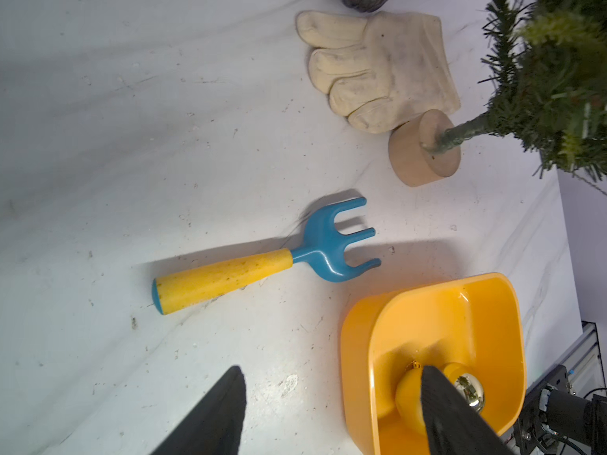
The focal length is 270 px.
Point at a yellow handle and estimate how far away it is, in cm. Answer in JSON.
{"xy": [184, 288], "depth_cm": 18.7}
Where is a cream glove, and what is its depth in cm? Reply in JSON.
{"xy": [378, 64], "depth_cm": 32.2}
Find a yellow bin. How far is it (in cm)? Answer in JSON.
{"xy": [452, 321], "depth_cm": 36.7}
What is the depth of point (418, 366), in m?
0.315
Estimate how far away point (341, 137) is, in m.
0.297
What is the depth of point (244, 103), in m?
0.242
